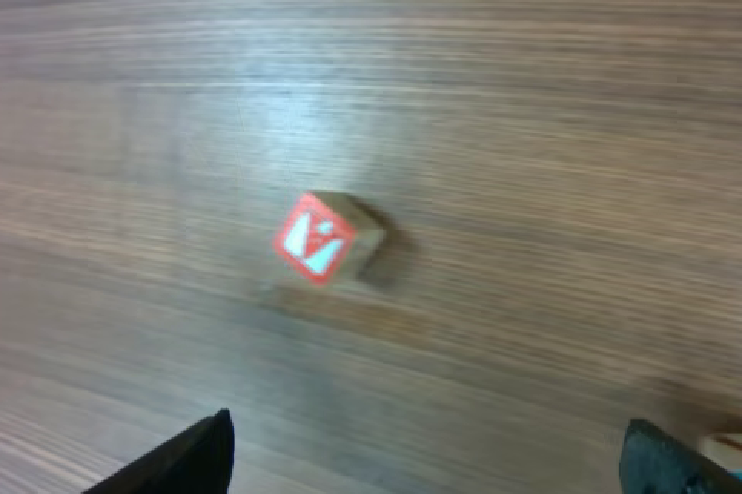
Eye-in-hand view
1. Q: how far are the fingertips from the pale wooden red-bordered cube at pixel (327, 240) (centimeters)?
12.9 cm
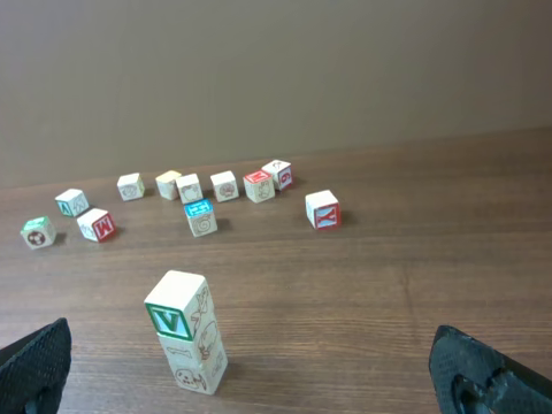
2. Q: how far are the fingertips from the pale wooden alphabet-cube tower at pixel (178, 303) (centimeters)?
14.2 cm
